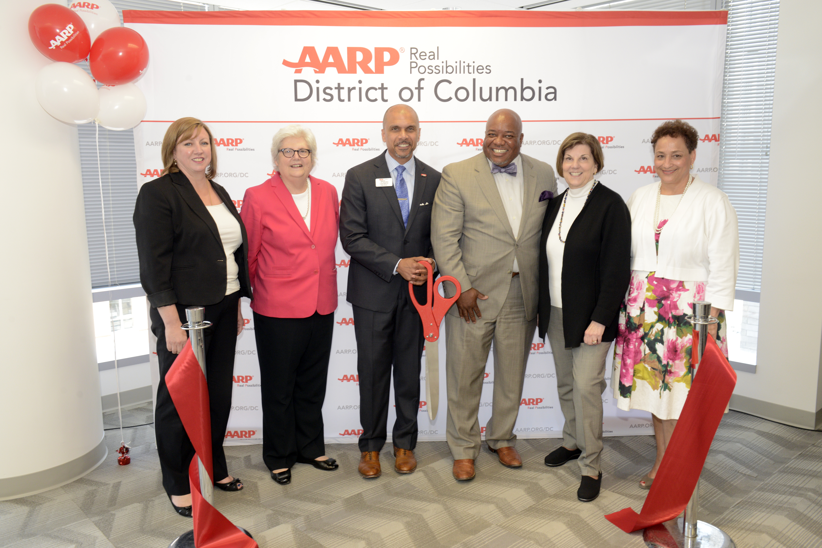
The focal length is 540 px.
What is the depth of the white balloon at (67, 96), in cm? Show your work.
Opposite edges: (36, 92), (98, 92)
Physical size ≈ 29.6 cm
Size in pixels = 98 - 36 = 62 px
Depth = focal length · physical size / size in pixels = 540 · 29.6 / 62 = 257.8 cm
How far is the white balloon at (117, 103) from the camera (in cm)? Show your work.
Opposite edges: (99, 106), (146, 106)
Physical size ≈ 24.5 cm
Size in pixels = 146 - 99 = 47 px
Depth = focal length · physical size / size in pixels = 540 · 24.5 / 47 = 281.5 cm
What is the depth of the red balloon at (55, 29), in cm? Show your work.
Opposite edges: (29, 33), (89, 33)
Physical size ≈ 28.1 cm
Size in pixels = 89 - 29 = 60 px
Depth = focal length · physical size / size in pixels = 540 · 28.1 / 60 = 252.9 cm
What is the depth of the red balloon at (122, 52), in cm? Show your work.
Opposite edges: (89, 56), (149, 56)
Physical size ≈ 30.1 cm
Size in pixels = 149 - 89 = 60 px
Depth = focal length · physical size / size in pixels = 540 · 30.1 / 60 = 270.9 cm
